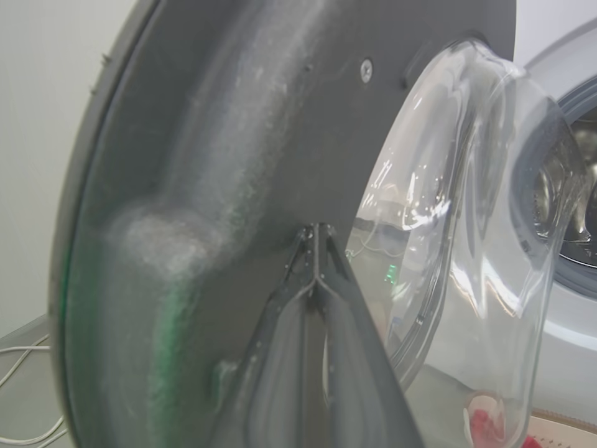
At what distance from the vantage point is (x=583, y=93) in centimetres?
34.6

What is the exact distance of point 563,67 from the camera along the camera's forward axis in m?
0.347

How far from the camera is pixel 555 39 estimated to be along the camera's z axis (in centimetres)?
33.1

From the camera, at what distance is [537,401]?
0.523 m

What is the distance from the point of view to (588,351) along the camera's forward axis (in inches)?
17.31

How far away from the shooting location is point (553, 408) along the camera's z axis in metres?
0.513

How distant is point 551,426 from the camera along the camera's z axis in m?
0.434
